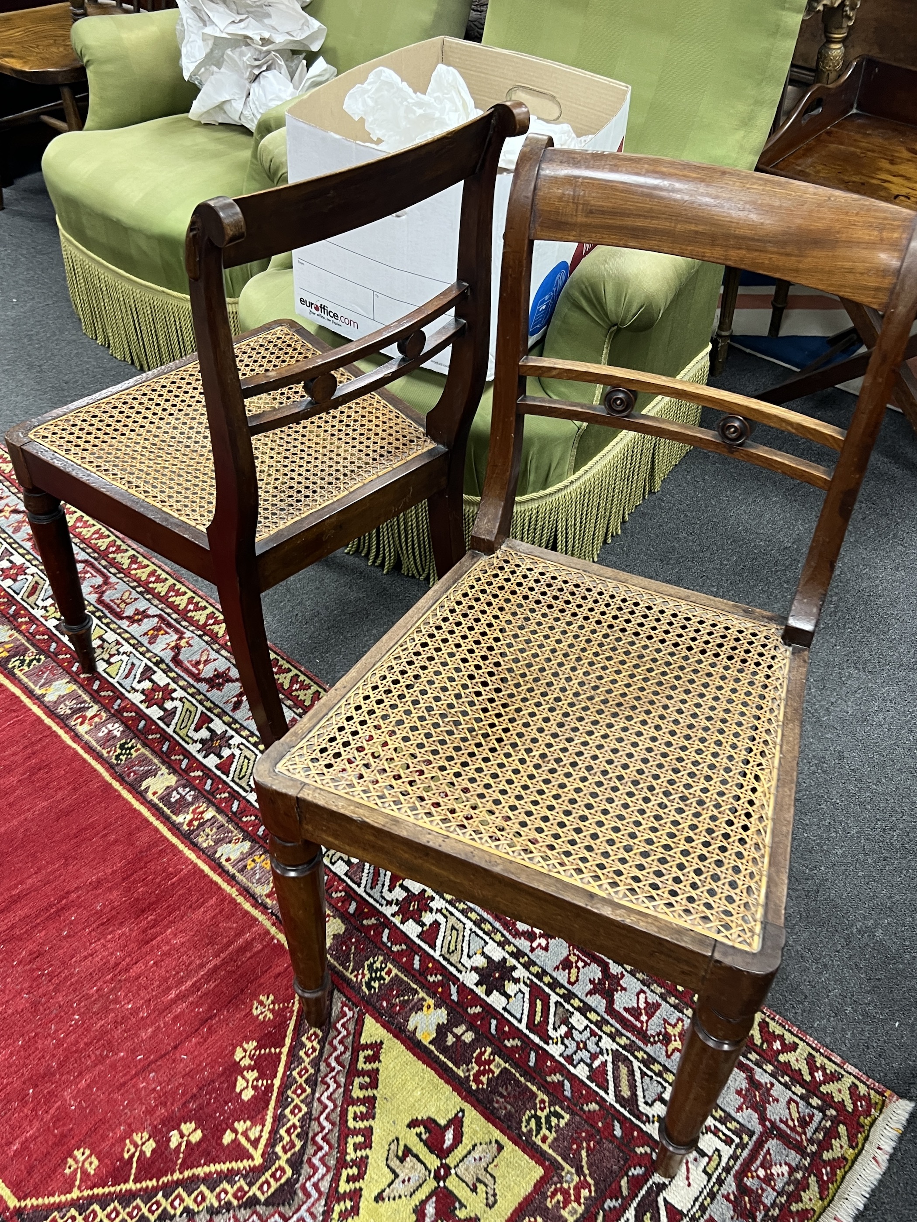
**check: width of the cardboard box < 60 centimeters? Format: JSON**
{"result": true}

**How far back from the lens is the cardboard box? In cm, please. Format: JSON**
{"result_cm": 173}

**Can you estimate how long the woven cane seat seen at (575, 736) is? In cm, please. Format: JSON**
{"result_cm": 40}

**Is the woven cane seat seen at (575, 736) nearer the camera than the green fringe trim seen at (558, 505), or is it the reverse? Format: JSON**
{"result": "woven cane seat"}

